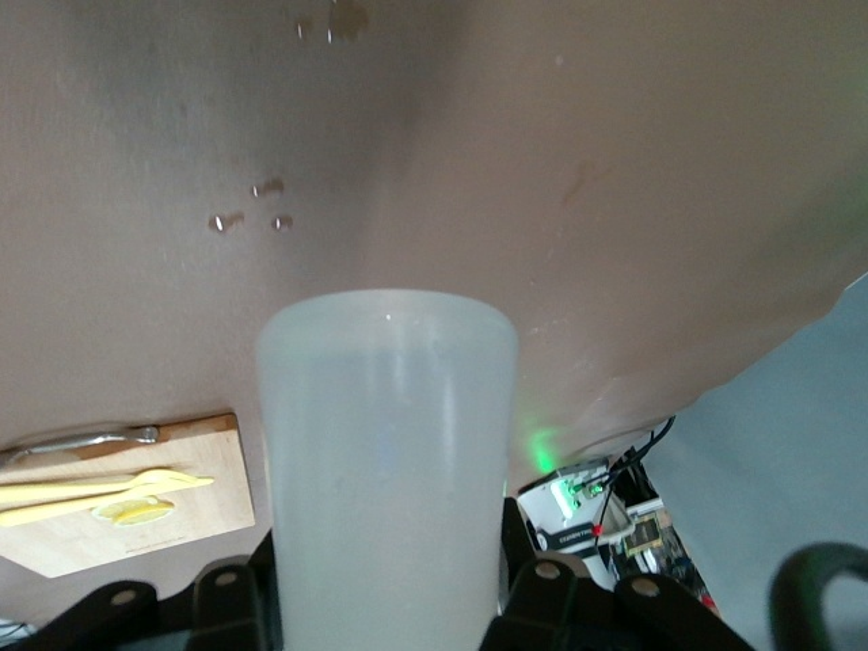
Find the gripper displacement, left-right and up-down in the camera view, that aligns it with the bottle at column 387, row 449. Just 0.0 inches left and 1.6 inches up.
